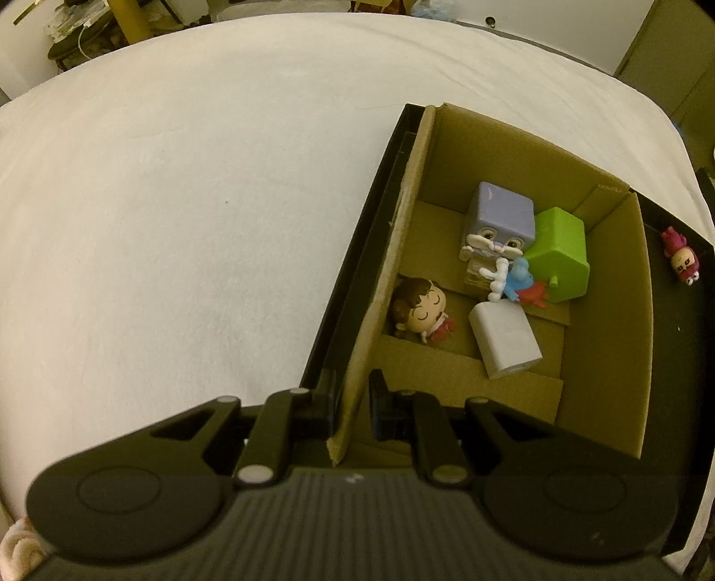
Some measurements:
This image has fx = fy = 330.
(1) Quick one: the white bed @ (178, 201) or the green block @ (558, 261), which is farther out from the camera? Reply in plain English.
Solution: the white bed
(2) What's the length of the vector from the white bed @ (178, 201) to pixel (319, 539)? Reply in plain English.
Solution: About 27.5 cm apart.
(3) Please tell me the depth of the cardboard box @ (599, 340) as seen from the camera. Reply in plain English.
Solution: Estimated at 15.8 cm.
(4) 30 cm: is the purple cube rabbit @ (500, 223) farther than that from the camera? Return a boolean.
Solution: False
(5) What's the distance to the brown-haired doll @ (418, 310) from the camera position? Reply in plain English.
Solution: Around 18.0 cm.
(6) Of the white block @ (505, 341) and pixel (495, 53), which has the smaller depth? Reply in plain English.
Solution: The white block @ (505, 341), I think.
(7) I want the one farther from the camera, pixel (166, 398) or pixel (386, 420). Reply in plain English.
Solution: My answer is pixel (166, 398).
(8) Depth reading at pixel (319, 539)? Reply in plain English.
Solution: Around 4.2 cm.
